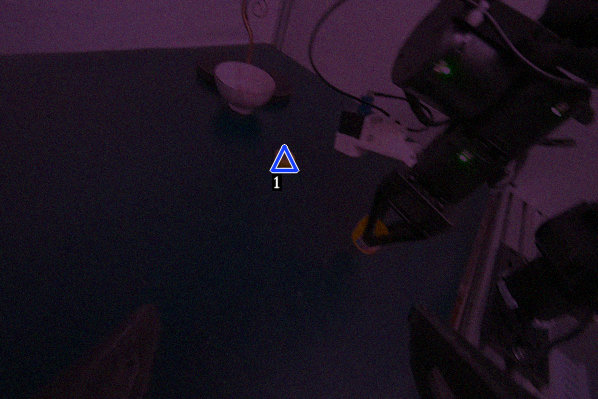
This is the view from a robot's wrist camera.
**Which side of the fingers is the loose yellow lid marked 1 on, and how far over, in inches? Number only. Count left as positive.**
+0.1

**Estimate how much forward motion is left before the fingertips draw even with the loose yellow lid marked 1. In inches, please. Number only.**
12.7

